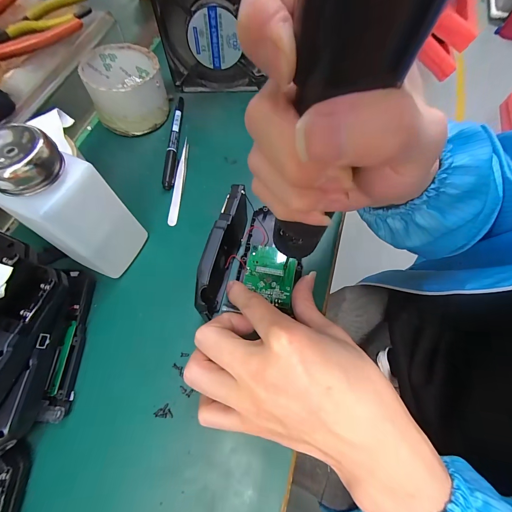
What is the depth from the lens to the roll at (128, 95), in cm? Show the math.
Edges: (124, 43), (124, 136)
Real span across the view ≈ 10.6 cm
Apparent span = 136 - 43 = 93 px
Focal length ≈ 280 px
Distance from the camera = focal length × real span / apparent span = 280 × 10.6 / 93 = 31.9 cm
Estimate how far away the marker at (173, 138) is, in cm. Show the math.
Edges: (180, 96), (166, 190)
Real span across the view ≈ 10.9 cm
Apparent span = √((180 - 166)² + (190 - 96)²) = 95 px
Distance from the camera = focal length × real span / apparent span = 280 × 10.9 / 95 = 32.1 cm
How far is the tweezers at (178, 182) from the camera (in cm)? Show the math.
Edges: (187, 139), (170, 226)
Real span across the view ≈ 9.4 cm
Apparent span = √((187 - 170)² + (226 - 139)²) = 89 px
Distance from the camera = focal length × real span / apparent span = 280 × 9.4 / 89 = 29.6 cm
